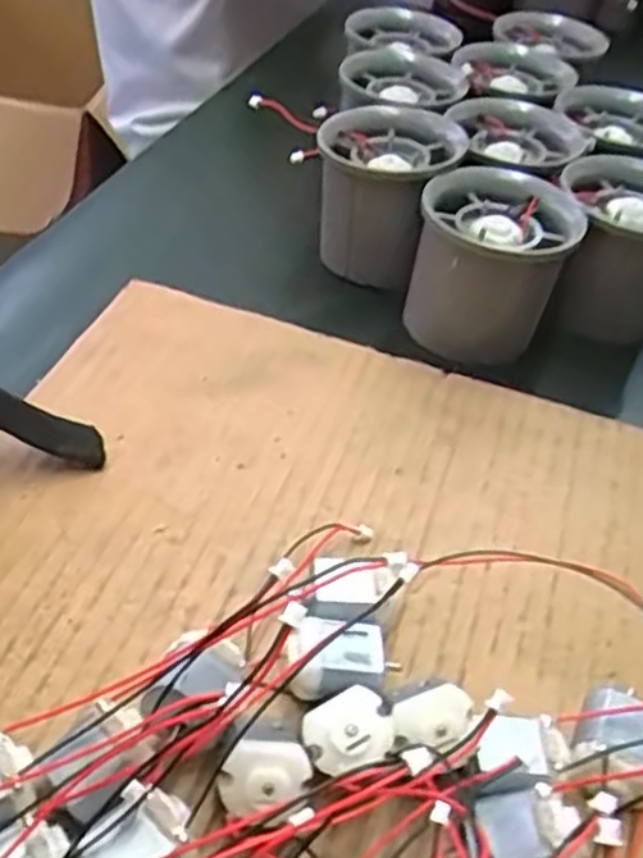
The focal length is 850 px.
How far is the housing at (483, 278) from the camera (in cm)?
31.5
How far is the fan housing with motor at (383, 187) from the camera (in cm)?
34.3
